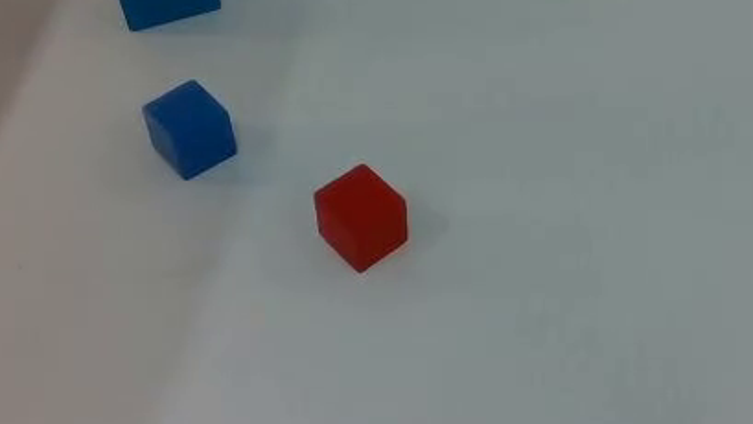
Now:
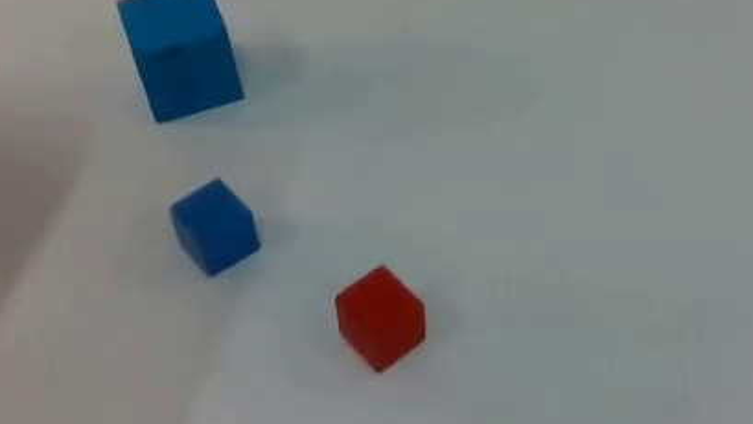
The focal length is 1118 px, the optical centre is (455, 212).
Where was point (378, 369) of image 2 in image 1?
[359, 269]
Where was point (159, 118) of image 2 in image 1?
[132, 27]
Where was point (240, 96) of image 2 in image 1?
[217, 6]
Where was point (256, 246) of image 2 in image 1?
[233, 150]
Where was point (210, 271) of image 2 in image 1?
[185, 174]
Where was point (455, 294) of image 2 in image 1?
[439, 198]
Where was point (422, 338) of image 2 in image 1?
[405, 238]
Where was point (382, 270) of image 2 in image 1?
[362, 167]
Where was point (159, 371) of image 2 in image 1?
[131, 272]
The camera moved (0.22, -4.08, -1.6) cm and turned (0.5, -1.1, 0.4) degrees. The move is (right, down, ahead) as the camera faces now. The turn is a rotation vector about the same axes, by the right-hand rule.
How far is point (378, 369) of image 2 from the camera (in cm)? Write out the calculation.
Match in image 1: (359, 269)
Lens distortion: small
With the camera's turn undone = (359, 269) rotated by (-0.5, 1.1, -0.4) degrees = (381, 279)
Disparity in y = 279 - 369 = -90 px
Pixels from centre = 279 - 212 = 67 px
Depth = (focal length * move down - pixels from centre * move ahead) / disparity = (1118 * (-4.08) - 67 * (-1.6)) / (-90) = (-4561.44 - (-107.2)) / (-90) = -4454.24 / (-90) = 49.5 cm
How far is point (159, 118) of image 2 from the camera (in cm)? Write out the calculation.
Match in image 1: (132, 27)
Lens distortion: small
With the camera's turn undone = (132, 27) rotated by (-0.5, 1.1, -0.4) degrees = (154, 40)
Disparity in y = 40 - 118 = -78 px
Pixels from centre = 40 - 212 = -172 px
Depth = (focal length * move down - pixels from centre * move ahead) / disparity = (1118 * (-4.08) - (-172) * (-1.6)) / (-78) = (-4561.44 - 275.2) / (-78) = -4836.64 / (-78) = 62.0 cm
